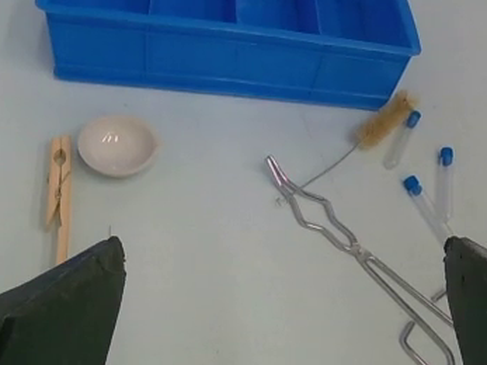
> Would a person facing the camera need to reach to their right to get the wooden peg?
yes
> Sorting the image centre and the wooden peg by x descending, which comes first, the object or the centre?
the centre
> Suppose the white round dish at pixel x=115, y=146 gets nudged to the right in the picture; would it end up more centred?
yes
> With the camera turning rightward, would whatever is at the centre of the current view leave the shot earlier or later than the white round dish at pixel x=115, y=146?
later
